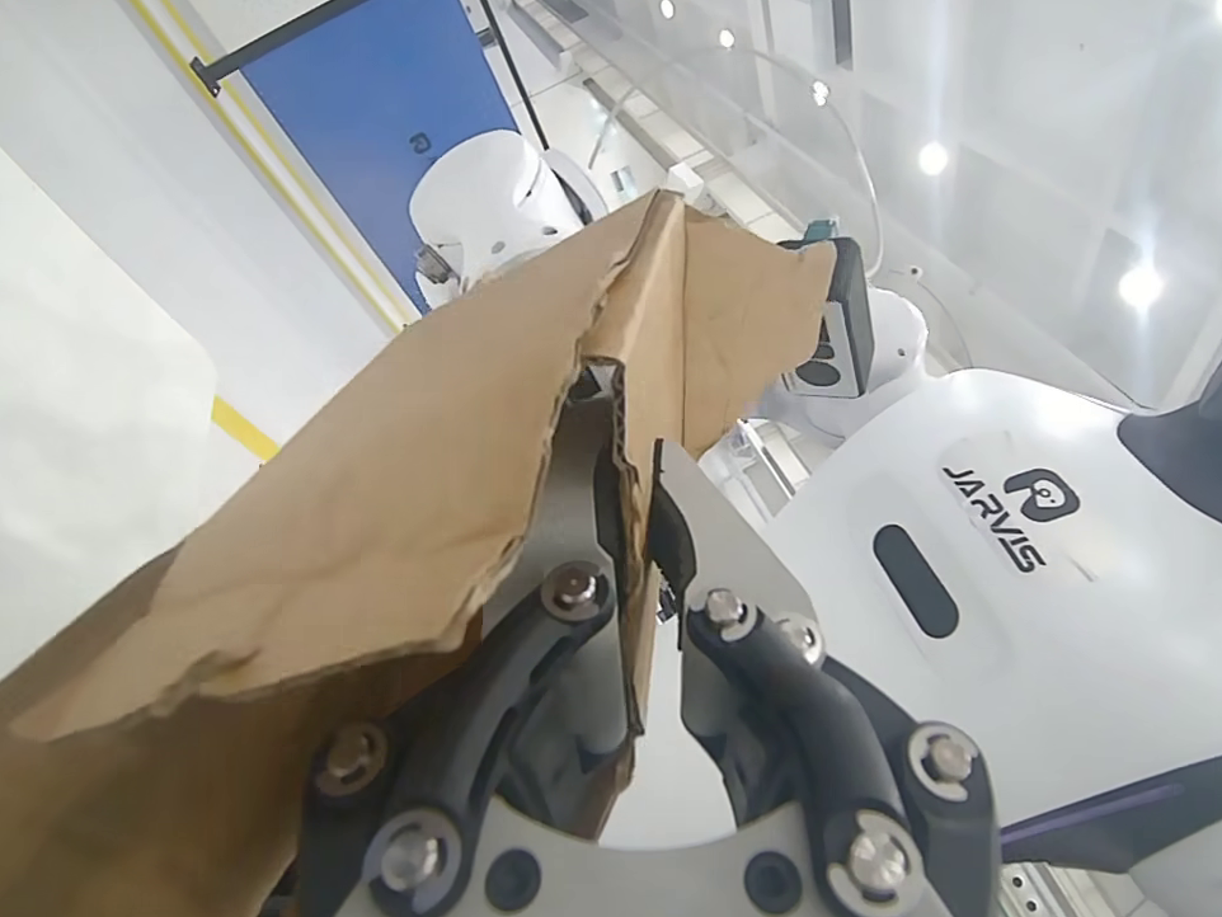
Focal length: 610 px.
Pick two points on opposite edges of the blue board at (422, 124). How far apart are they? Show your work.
Physical span ≈ 91.2 cm
Opposite edges: (330, 192), (492, 74)
Span in pixels = √((492 − 330)² + (192 − 74)²) = 200 px
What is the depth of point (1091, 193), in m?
3.808
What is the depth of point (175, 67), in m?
2.109
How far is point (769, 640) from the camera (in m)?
0.083
